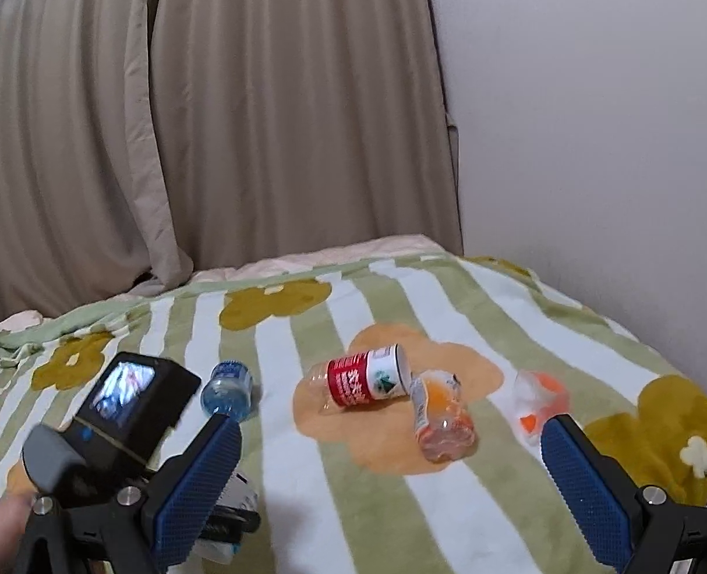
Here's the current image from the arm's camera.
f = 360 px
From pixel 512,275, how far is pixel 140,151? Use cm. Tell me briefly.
They're about 100cm apart.
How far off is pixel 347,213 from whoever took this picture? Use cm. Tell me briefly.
Approximately 122cm.
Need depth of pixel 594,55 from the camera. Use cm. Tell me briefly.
That's 48cm.
